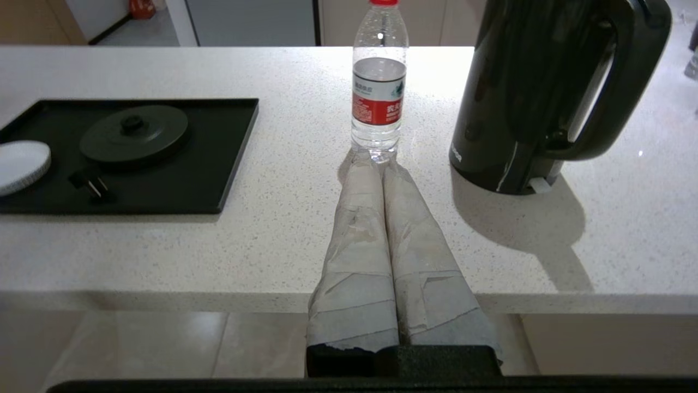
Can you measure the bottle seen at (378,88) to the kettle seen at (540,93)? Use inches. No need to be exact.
Roughly 6 inches.
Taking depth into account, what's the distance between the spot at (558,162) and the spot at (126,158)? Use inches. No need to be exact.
It comes to 20 inches.
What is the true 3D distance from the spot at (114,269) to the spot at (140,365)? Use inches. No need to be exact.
40 inches
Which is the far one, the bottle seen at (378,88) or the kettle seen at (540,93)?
Farther: the bottle
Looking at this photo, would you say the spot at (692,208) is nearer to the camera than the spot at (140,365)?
Yes
